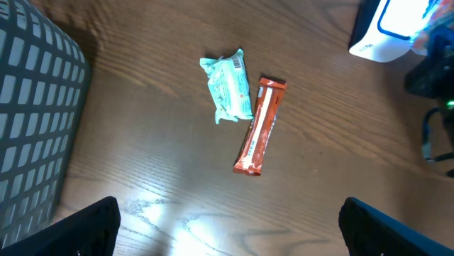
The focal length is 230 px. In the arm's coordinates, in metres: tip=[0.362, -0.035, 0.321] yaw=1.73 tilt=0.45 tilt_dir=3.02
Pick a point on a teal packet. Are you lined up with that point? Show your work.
Teal packet: at (224, 70)
Going straight down, the gripper lands at: (203, 141)
Gap right in the image: about 0.032 m
Gap up in the image: about 0.123 m
Image right, in the arm's axes = (cos(yaw), sin(yaw)) = (cos(1.73), sin(1.73)) = (-0.159, 0.987)
Image up, in the arm's axes = (-sin(yaw), cos(yaw)) = (-0.987, -0.159)
Move = gap right * image right + gap up * image up = 0.032 * (-0.159, 0.987) + 0.123 * (-0.987, -0.159) = (-0.126, 0.012) m
Target = tip + move = (0.362, -0.035) + (-0.126, 0.012) = (0.236, -0.023) m
Distance to move = sqrt((-0.126)^2 + 0.012^2) = 0.127 m
Lined up (within 0.02 m)? 0.127 >= 0.02, so no
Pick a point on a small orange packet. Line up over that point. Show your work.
Small orange packet: at (272, 89)
Going straight down, the gripper lands at: (203, 141)
Gap right in the image: about 0.121 m
Gap up in the image: about 0.096 m
Image right, in the arm's axes = (cos(yaw), sin(yaw)) = (cos(1.73), sin(1.73)) = (-0.159, 0.987)
Image up, in the arm's axes = (-sin(yaw), cos(yaw)) = (-0.987, -0.159)
Move = gap right * image right + gap up * image up = 0.121 * (-0.159, 0.987) + 0.096 * (-0.987, -0.159) = (-0.114, 0.104) m
Target = tip + move = (0.362, -0.035) + (-0.114, 0.104) = (0.248, 0.069) m
Distance to move = sqrt((-0.114)^2 + 0.104^2) = 0.154 m
Lined up already (within 0.02 m)? 0.154 >= 0.02, so no
